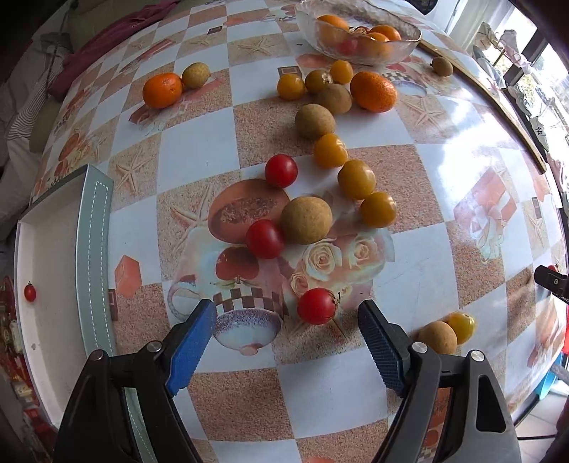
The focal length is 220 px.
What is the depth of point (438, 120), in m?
0.14
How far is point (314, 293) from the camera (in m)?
0.11
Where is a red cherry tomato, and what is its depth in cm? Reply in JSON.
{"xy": [281, 171], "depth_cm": 12.1}
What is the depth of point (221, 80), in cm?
15.8
